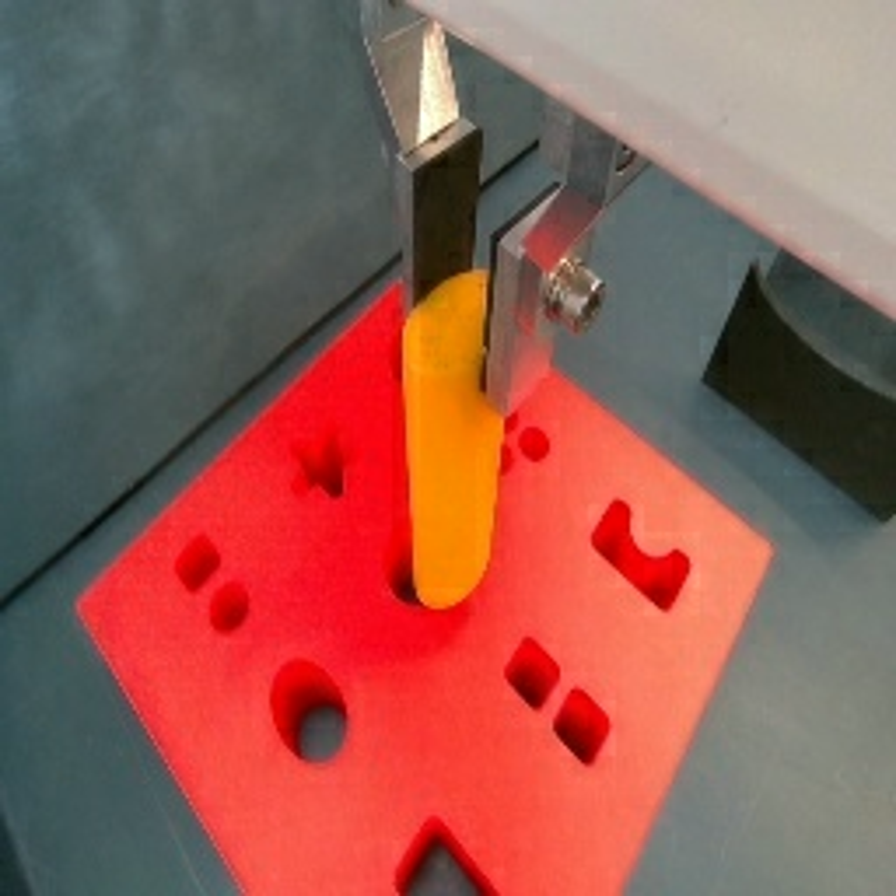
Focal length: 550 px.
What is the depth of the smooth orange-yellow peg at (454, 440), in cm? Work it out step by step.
Actual span ≈ 2.7 cm
Endpoints: (407, 443), (497, 438)
Apparent span = √((497 - 407)² + (443 - 438)²) = 90 px
Depth = focal length · actual span / apparent span = 550 · 2.7 / 90 = 16.5 cm
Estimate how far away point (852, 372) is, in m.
0.291
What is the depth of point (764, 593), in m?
0.298
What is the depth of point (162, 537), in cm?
26.1
